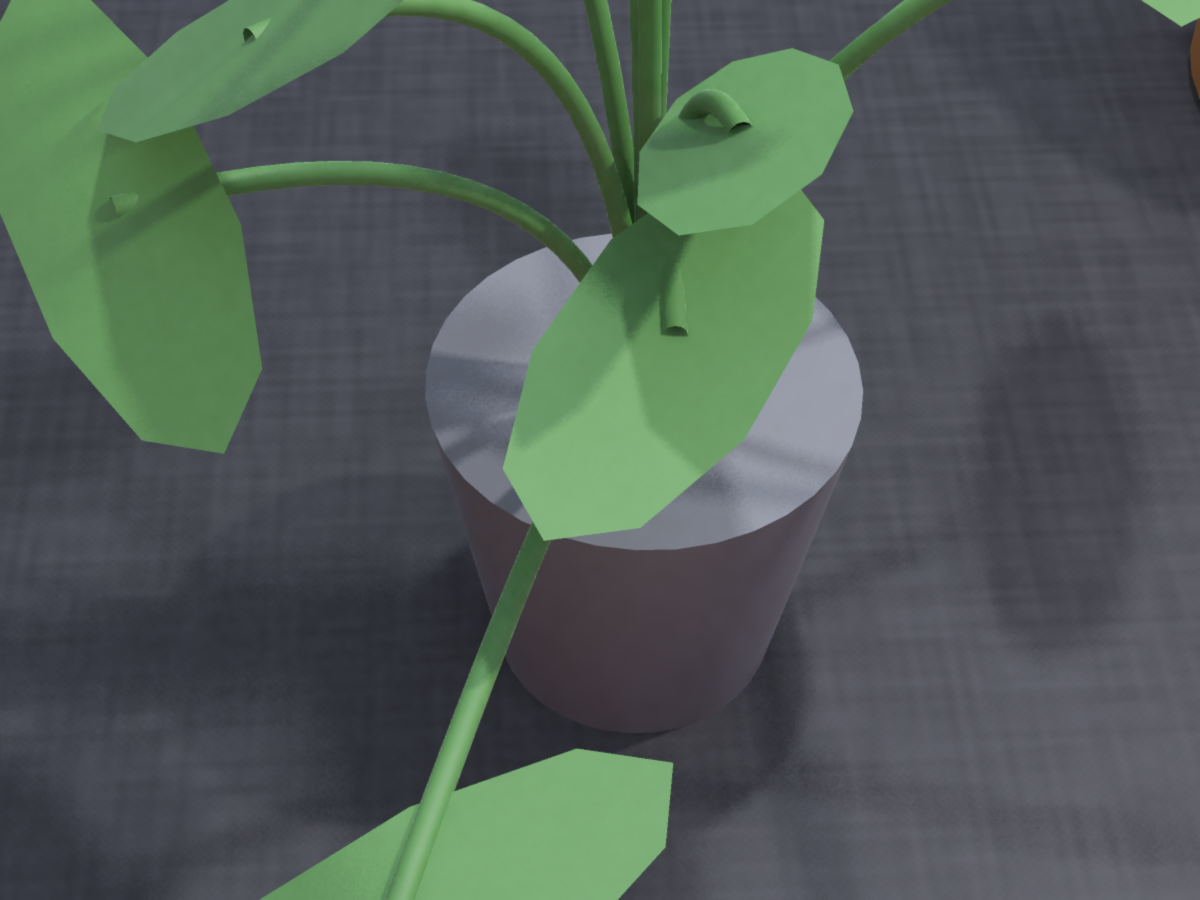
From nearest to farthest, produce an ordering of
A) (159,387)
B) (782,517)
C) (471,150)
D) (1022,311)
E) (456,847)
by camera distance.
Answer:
(456,847), (159,387), (782,517), (1022,311), (471,150)

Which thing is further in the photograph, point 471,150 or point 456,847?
point 471,150

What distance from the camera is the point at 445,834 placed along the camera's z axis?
31.0 cm

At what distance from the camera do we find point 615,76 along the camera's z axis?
0.39 metres

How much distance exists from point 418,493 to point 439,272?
0.248 ft

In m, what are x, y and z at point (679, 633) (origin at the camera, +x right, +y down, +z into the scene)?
(0.016, 0.037, 0.442)

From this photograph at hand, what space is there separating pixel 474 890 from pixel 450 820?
0.041ft

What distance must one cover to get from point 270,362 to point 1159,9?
9.66 inches

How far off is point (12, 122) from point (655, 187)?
110mm

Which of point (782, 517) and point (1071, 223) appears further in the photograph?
point (1071, 223)

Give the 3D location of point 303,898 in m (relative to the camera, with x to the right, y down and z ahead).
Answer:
(-0.041, 0.062, 0.305)

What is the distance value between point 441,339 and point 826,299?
153 millimetres

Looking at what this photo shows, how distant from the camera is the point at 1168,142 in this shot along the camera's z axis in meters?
0.61

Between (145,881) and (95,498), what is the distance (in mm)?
106

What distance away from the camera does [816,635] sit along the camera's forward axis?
1.632 feet

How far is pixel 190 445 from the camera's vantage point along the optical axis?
335mm

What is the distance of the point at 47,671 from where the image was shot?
1.600ft

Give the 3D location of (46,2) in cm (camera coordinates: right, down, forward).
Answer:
(-9.3, -7.5, 37.1)

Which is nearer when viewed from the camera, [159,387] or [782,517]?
[159,387]

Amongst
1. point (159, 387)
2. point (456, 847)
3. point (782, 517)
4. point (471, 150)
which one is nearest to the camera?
point (456, 847)

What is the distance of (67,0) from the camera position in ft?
1.21

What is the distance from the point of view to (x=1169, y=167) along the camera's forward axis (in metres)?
0.61

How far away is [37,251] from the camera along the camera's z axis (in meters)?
0.35
